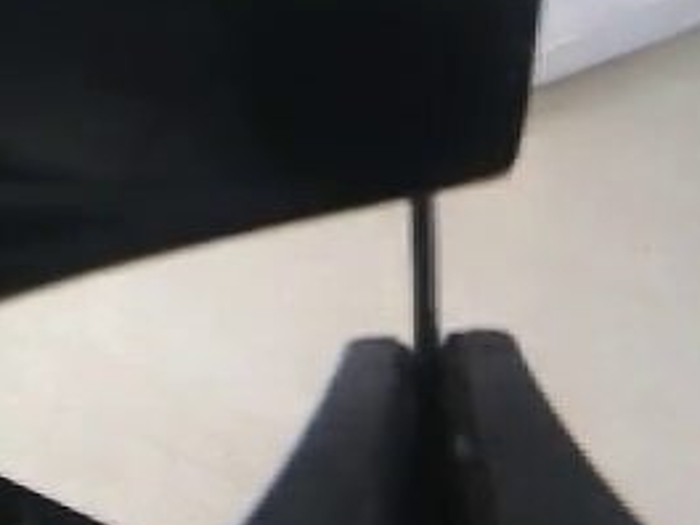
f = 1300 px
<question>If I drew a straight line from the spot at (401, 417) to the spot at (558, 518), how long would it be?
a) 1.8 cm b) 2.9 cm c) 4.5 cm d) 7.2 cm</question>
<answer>a</answer>
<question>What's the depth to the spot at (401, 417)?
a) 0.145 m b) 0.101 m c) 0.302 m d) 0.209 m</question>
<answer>b</answer>
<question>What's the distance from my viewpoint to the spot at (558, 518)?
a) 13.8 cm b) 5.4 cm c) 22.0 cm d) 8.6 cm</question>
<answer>d</answer>
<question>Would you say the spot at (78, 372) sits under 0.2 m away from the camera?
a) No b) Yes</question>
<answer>a</answer>
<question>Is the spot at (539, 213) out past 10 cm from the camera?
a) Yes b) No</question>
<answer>a</answer>
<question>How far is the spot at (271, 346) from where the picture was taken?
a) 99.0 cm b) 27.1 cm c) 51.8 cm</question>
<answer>b</answer>
